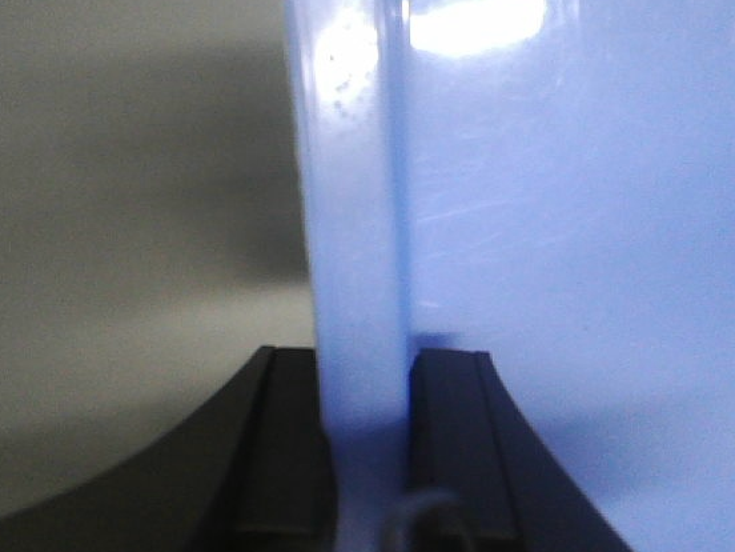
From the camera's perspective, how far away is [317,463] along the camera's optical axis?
87 millimetres

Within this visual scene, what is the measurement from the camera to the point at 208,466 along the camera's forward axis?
77 millimetres

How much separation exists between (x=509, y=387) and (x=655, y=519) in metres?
0.06

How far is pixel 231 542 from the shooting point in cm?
7.5

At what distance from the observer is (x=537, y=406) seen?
148mm

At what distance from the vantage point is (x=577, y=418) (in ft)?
0.50

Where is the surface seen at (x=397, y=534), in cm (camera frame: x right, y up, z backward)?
(0.4, -3.6, -9.3)

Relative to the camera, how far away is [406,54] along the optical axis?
0.12 metres

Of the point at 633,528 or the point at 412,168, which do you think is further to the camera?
the point at 633,528

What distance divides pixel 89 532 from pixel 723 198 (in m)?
0.13

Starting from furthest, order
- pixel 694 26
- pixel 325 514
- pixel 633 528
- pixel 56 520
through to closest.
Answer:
pixel 633 528, pixel 694 26, pixel 325 514, pixel 56 520

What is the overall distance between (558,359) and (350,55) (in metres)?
0.09

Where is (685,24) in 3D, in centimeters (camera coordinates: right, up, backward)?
(5.9, 4.7, -12.3)

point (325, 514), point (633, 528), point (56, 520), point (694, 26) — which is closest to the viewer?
point (56, 520)

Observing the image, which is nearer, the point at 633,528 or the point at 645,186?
the point at 645,186

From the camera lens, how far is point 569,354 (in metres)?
0.14

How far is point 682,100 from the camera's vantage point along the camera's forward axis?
0.414ft

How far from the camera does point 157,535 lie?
2.47 inches

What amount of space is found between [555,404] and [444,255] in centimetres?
4.4

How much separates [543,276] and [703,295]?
0.119ft

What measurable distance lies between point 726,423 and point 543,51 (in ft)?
0.31

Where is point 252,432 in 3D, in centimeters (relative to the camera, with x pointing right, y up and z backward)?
(-1.6, -2.1, -8.9)

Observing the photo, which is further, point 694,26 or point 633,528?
point 633,528
